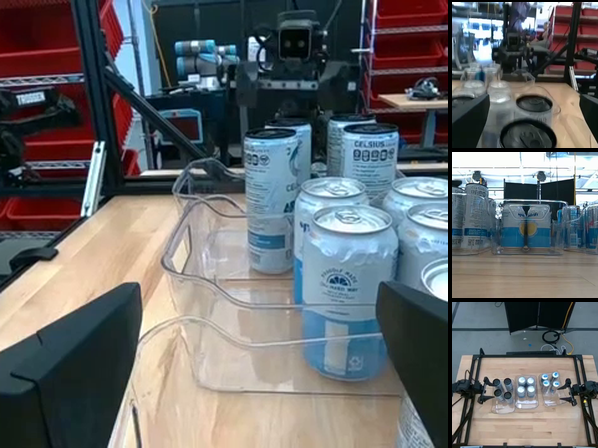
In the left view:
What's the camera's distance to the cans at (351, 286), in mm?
265mm
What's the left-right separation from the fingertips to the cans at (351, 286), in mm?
73mm to the right
